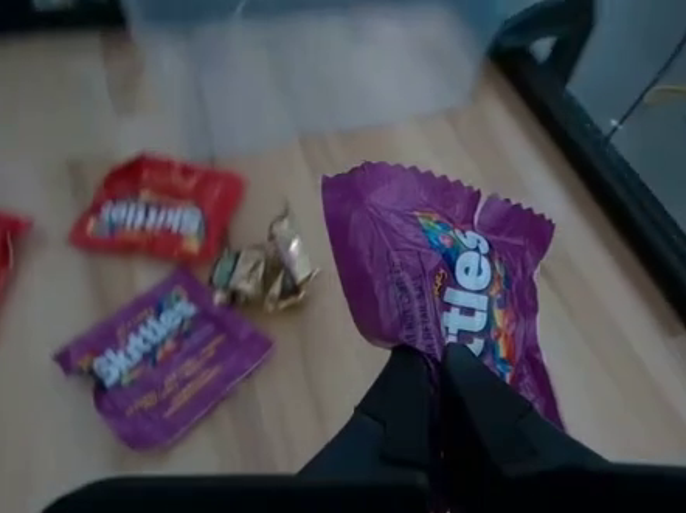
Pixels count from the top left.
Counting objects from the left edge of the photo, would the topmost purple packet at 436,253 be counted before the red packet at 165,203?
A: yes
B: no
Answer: B
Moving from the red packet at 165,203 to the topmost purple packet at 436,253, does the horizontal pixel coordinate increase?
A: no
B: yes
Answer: B
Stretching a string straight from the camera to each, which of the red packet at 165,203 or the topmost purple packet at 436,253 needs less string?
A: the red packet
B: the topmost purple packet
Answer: B
